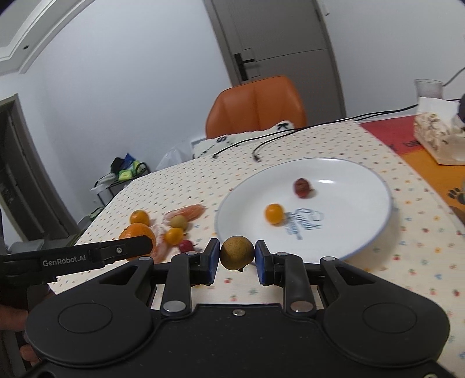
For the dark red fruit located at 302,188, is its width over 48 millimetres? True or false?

false

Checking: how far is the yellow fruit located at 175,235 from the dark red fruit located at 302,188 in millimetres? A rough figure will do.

188

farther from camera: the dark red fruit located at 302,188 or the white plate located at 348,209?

dark red fruit

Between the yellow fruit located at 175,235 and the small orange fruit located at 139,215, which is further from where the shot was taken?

small orange fruit

